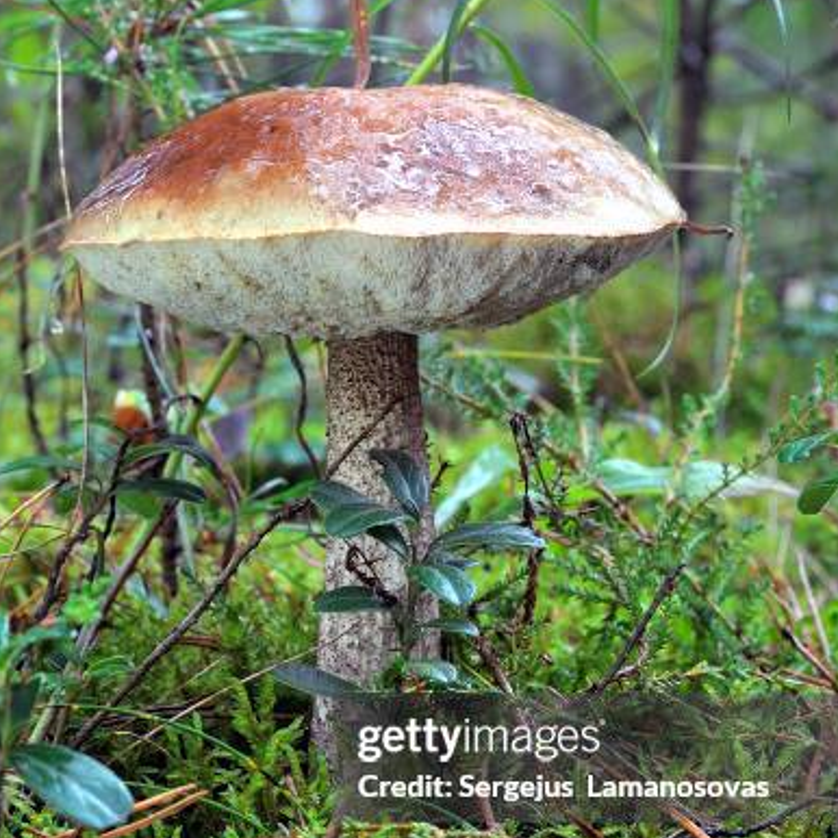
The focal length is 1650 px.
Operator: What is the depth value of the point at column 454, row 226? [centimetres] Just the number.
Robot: 27.8
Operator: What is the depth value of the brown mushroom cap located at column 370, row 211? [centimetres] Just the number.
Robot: 27.7
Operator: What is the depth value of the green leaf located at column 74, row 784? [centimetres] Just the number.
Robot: 26.2
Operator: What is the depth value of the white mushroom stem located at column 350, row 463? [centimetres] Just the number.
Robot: 35.2
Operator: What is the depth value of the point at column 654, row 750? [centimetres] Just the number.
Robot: 34.4
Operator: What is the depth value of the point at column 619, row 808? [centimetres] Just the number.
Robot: 32.9
